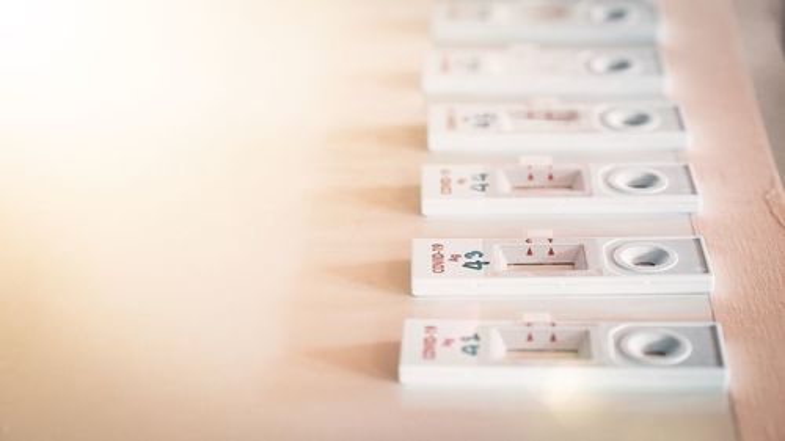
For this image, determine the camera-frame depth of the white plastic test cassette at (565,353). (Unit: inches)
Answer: 14 inches
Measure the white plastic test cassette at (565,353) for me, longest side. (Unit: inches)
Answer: 3 inches
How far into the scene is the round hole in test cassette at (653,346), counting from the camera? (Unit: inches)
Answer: 14 inches
